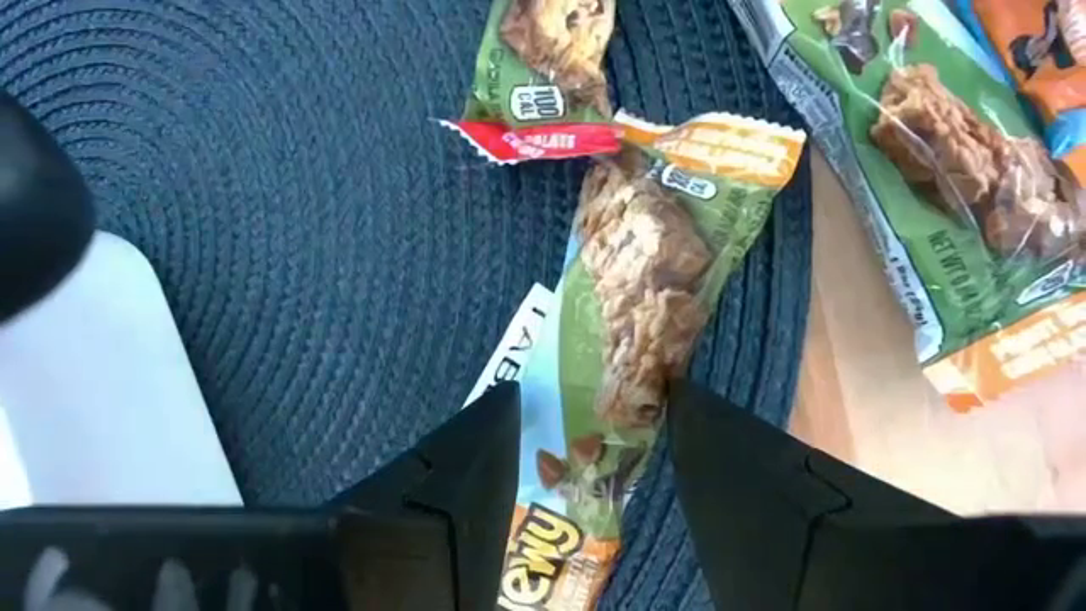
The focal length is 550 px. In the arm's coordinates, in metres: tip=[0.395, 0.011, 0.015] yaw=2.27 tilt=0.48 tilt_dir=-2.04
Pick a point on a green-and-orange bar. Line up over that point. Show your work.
Green-and-orange bar: pixel (654, 279)
Spot straight below the gripper: (597, 406)
Gap right in the image ≈ 0.011 m
Gap up in the image ≈ 0.024 m
Image right, in the arm's axes = (cos(yaw), sin(yaw)) = (cos(2.27), sin(2.27)) = (-0.644, 0.765)
Image up, in the arm's axes = (-sin(yaw), cos(yaw)) = (-0.765, -0.644)
Move = gap right × image right + gap up × image up = 0.011 × (-0.644, 0.765) + 0.024 × (-0.765, -0.644) = (-0.025, -0.007) m
Target = tip + move = (0.395, 0.011) + (-0.025, -0.007) = (0.370, 0.004) m
Distance to move = √((-0.025)² + (-0.007)²) = 0.026 m
Already lined up (within 0.02 m)? 0.026 ≥ 0.02, so no
